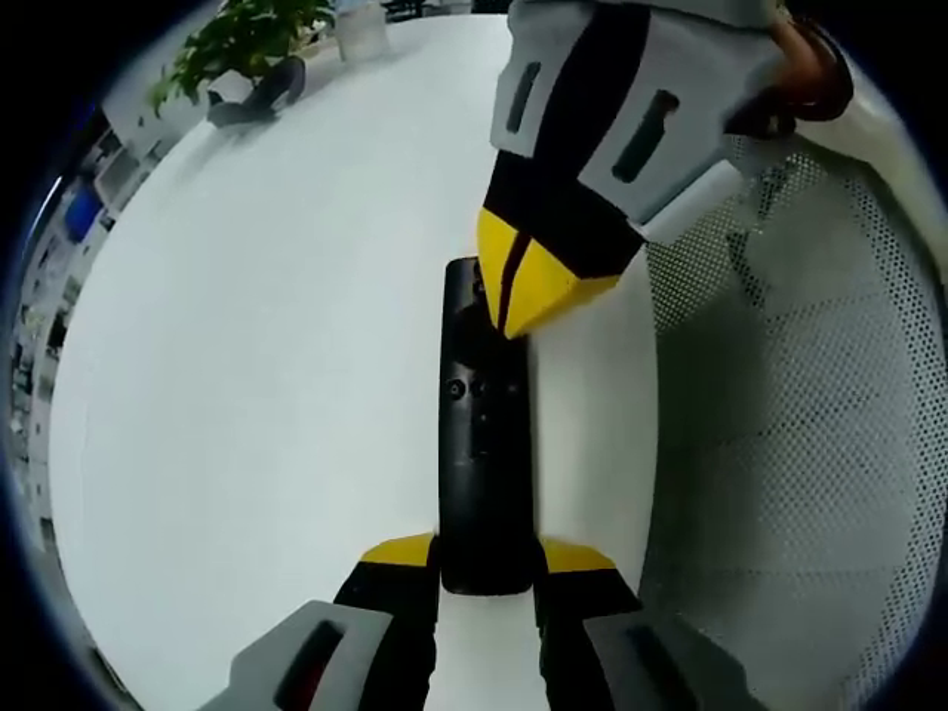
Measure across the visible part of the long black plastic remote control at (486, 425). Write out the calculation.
Actual size ~ 3.8 cm
Edges: (438, 427), (529, 425)
Apparent size = sqrt((529 - 438)**2 + (427 - 425)**2) = 91 px
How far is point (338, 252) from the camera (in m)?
0.17
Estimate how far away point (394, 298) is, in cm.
15.7
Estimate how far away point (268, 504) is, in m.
0.13
